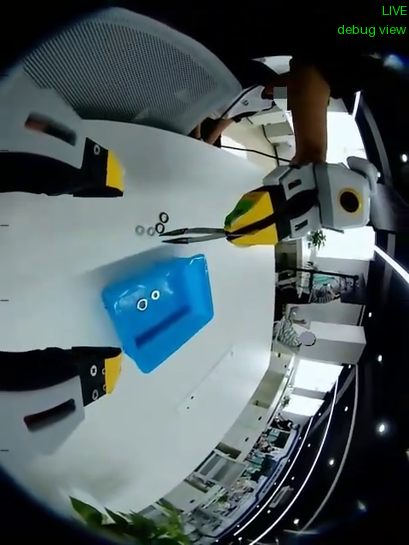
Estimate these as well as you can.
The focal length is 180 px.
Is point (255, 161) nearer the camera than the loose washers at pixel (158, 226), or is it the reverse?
the loose washers at pixel (158, 226)
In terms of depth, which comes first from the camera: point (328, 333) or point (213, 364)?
point (213, 364)
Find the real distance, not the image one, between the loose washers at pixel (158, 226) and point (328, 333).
~4.45m
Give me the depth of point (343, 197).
~0.13m
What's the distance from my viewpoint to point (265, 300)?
~0.76m
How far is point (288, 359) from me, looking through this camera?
~2.81m
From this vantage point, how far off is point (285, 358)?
~2.88m
